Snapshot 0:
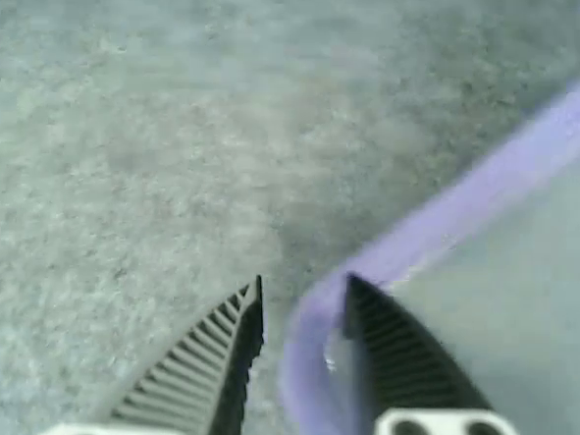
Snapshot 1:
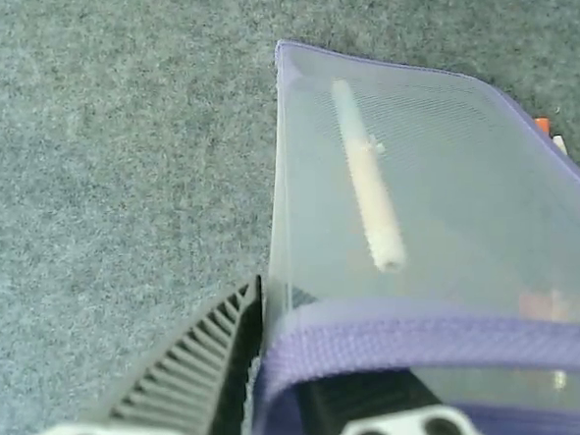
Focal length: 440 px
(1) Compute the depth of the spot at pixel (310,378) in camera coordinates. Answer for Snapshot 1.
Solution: 7.2 centimeters
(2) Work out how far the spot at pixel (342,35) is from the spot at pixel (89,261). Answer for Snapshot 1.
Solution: 20.5 centimeters
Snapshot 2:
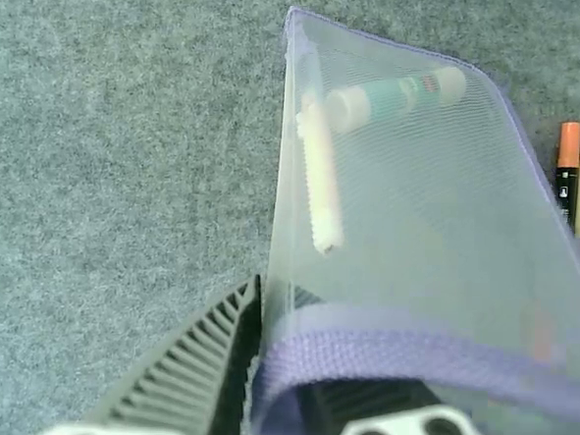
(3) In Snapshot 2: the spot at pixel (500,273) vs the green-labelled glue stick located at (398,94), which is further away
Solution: The green-labelled glue stick located at (398,94)
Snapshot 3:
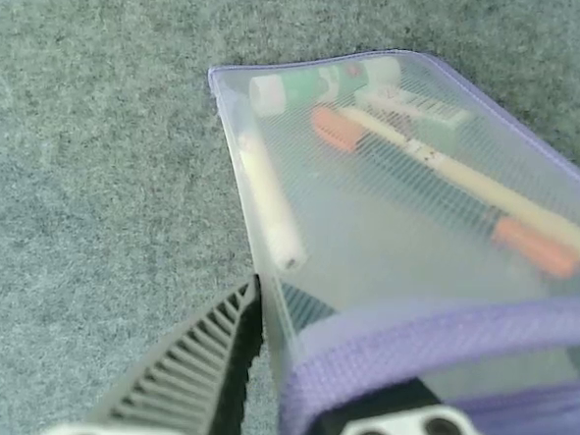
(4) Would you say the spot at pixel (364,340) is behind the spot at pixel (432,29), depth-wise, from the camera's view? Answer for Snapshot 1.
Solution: No
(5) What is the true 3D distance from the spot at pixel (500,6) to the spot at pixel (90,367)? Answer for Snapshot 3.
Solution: 32.6 centimeters
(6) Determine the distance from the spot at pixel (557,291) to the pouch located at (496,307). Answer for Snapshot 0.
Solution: 1.7 centimeters
